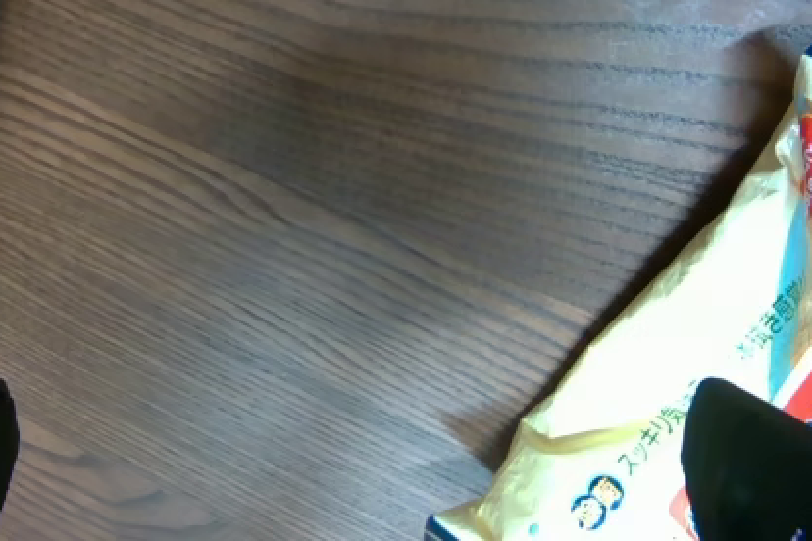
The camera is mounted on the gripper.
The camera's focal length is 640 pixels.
In the direction the fingers point, how far is the snack bag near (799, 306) ahead of the jaws? I need it in m. Number only.
0.081
left or right for the snack bag
right
